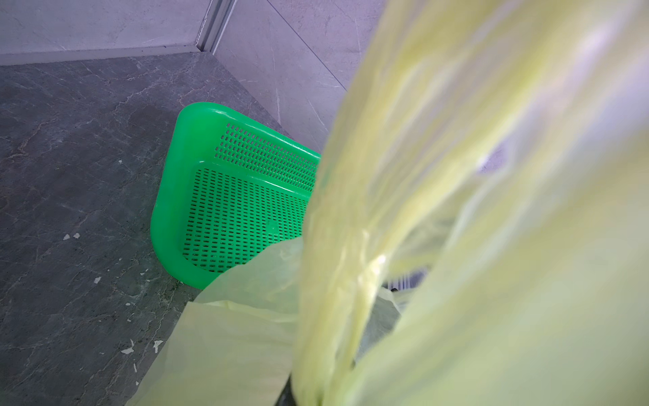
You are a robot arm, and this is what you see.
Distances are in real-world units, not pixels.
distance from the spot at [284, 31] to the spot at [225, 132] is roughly 0.327 metres
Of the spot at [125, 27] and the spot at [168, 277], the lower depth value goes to the spot at [168, 277].
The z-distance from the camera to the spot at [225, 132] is 0.378 metres.
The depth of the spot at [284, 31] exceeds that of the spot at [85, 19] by 0.204 metres.
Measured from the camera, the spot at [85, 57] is 0.351 metres away.
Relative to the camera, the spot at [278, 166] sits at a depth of 0.458 metres.
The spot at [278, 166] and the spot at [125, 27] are 0.349 metres apart.
